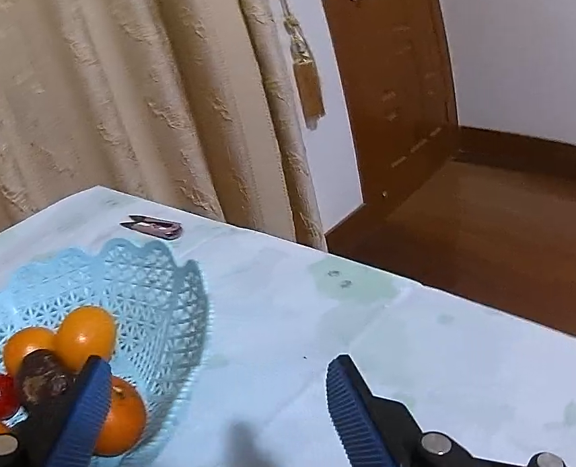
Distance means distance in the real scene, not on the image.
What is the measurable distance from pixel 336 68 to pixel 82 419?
1.448 metres

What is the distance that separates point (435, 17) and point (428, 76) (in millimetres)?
368

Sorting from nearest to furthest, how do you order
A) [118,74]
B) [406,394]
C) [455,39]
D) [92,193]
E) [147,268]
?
1. [406,394]
2. [147,268]
3. [92,193]
4. [118,74]
5. [455,39]

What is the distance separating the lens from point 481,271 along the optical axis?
142.5 cm

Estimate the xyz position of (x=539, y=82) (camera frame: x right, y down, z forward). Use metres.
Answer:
(1.338, -0.782, 1.763)

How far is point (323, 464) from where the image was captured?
0.500 feet

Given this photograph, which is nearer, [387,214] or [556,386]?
[556,386]

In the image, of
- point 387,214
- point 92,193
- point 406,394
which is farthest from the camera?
point 387,214

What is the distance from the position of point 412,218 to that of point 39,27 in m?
1.616

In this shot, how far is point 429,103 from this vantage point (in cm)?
194.1

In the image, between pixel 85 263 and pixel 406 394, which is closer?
pixel 406 394

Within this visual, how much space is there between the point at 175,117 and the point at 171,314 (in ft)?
2.260

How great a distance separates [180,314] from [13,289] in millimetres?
138

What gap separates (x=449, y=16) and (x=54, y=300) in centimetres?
234.2

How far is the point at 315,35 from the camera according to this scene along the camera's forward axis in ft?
4.136

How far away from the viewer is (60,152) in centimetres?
73.9

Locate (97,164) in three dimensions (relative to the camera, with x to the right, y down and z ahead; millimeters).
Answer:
(-388, -147, 781)

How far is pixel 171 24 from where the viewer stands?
31.42 inches

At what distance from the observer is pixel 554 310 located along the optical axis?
1178 mm

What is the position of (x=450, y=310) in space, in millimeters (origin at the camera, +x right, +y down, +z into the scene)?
(92, 41, 217)

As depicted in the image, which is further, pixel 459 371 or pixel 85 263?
pixel 85 263

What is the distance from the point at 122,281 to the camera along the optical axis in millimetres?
250

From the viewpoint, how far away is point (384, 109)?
163.9cm
